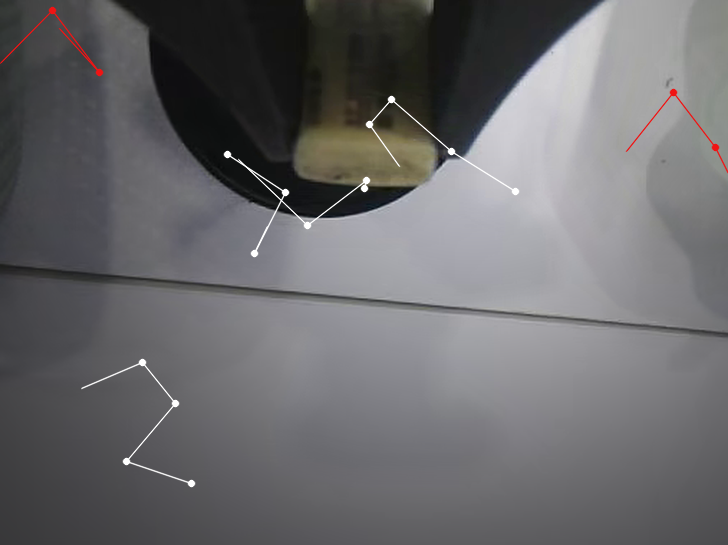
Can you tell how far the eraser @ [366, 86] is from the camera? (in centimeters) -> 10.9
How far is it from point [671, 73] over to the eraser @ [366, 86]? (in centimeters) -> 23.4
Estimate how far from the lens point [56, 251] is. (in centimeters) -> 28.2
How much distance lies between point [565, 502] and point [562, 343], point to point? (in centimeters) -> 9.5
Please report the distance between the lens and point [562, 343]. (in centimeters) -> 33.6
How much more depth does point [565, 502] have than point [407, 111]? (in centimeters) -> 26.3
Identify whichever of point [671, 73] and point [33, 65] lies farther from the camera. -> point [671, 73]
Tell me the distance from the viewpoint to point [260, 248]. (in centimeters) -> 29.5
